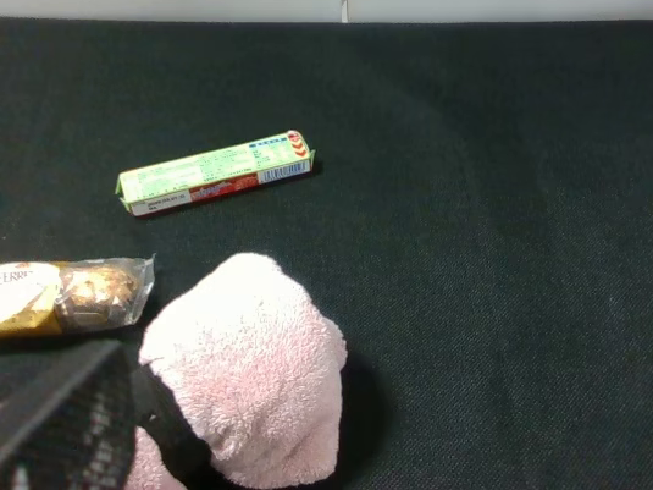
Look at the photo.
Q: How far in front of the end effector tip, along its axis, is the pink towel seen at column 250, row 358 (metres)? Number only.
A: 0.196
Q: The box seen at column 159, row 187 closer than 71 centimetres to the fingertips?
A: Yes
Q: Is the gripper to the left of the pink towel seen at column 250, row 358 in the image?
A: No
